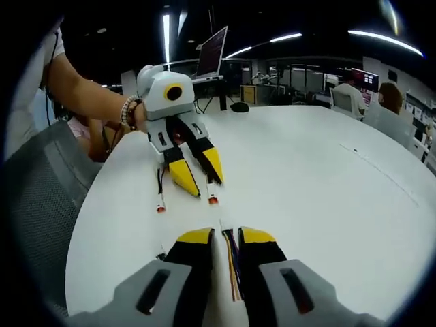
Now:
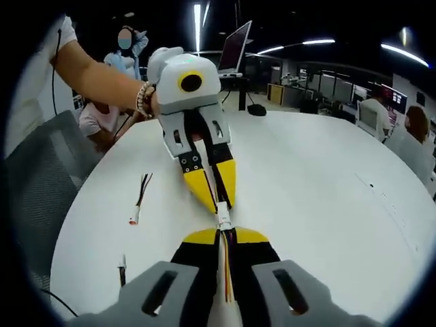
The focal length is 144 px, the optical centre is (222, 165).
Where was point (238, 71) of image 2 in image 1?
[219, 73]
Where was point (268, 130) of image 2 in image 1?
[256, 122]
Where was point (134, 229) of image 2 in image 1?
[164, 216]
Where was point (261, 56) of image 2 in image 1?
[231, 60]
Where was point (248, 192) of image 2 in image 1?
[259, 166]
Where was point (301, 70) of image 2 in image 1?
[271, 67]
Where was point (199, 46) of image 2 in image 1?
[170, 57]
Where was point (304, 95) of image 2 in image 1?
[276, 91]
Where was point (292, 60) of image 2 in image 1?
[261, 59]
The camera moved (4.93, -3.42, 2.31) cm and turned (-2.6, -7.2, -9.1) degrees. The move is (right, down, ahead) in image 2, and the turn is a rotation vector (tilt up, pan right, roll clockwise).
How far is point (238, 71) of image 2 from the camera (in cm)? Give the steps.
Same point in image 1: (219, 73)
Lens distortion: too large to triangulate
Depth by eye: about 43.9 cm
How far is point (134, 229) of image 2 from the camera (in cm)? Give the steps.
Same point in image 1: (164, 216)
Lens distortion: too large to triangulate
Depth by eye: about 13.6 cm
